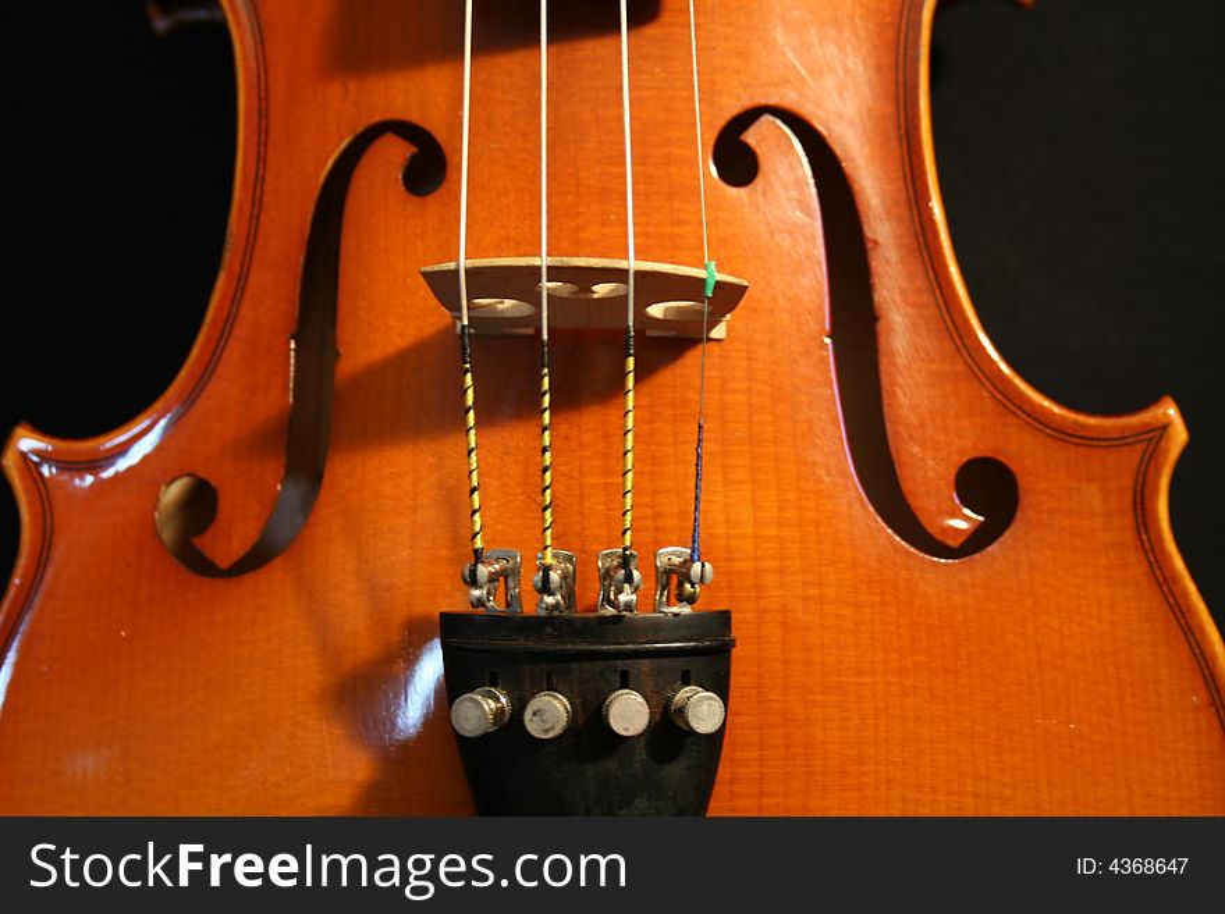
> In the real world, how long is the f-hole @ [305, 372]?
7.2 centimetres.
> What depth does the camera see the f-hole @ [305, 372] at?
26.5 centimetres.
